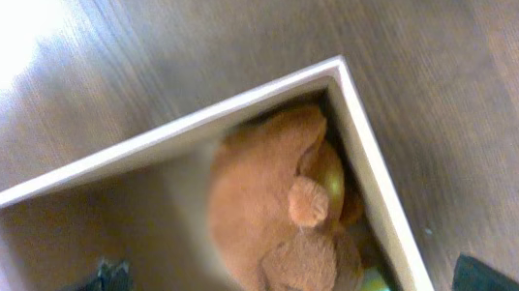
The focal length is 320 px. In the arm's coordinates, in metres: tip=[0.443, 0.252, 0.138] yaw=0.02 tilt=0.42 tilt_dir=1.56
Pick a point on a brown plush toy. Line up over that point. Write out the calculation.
Brown plush toy: at (284, 205)
Spot straight below the gripper: (283, 228)
Gap right in the image ≈ 0.000 m
Gap up in the image ≈ 0.012 m
Image right, in the arm's axes = (cos(yaw), sin(yaw)) = (cos(0.02), sin(0.02)) = (1.000, 0.020)
Image up, in the arm's axes = (-sin(yaw), cos(yaw)) = (-0.020, 1.000)
Move = gap right × image right + gap up × image up = 0.000 × (1.000, 0.020) + 0.012 × (-0.020, 1.000) = (0.000, 0.012) m
New position = tip + move = (0.443, 0.252) + (0.000, 0.012) = (0.443, 0.264) m
Distance to move = √(0.000² + 0.012²) = 0.012 m
Lined up to begin with (within 0.02 m)? 0.012 < 0.02, so yes
